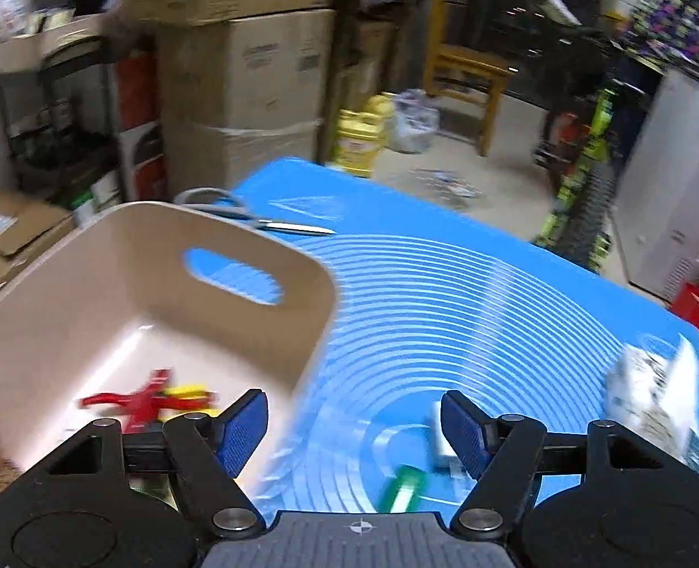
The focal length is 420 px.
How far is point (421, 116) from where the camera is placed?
1636mm

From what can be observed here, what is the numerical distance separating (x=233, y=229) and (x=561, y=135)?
165.6 centimetres

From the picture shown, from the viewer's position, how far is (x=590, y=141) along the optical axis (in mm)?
935

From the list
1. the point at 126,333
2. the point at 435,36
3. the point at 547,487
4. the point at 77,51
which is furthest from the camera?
the point at 435,36

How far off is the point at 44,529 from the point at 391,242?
0.454m

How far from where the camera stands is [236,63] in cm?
76.9

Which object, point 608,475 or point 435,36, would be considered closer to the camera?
point 608,475

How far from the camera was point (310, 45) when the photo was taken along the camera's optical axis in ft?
3.110

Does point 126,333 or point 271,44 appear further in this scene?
point 271,44

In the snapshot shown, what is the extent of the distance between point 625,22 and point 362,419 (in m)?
2.162

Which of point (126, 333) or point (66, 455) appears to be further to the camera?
point (126, 333)

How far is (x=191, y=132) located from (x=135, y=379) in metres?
0.783

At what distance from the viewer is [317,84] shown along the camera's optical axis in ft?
3.521

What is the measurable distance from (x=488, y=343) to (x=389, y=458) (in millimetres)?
159

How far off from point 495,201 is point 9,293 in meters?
1.550

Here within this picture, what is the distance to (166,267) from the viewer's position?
31.5 centimetres

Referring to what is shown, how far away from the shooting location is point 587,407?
339 mm

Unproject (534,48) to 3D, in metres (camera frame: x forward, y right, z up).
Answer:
(2.368, 1.269, 1.664)

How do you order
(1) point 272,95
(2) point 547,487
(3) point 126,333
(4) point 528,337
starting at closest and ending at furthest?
(2) point 547,487
(3) point 126,333
(4) point 528,337
(1) point 272,95

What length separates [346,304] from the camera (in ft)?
1.313

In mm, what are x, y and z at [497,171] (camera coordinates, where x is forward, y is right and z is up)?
(1716, 647, 503)

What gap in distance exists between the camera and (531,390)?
1.145 ft

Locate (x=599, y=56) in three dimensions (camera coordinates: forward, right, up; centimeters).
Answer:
(107.0, 83.3, 78.6)
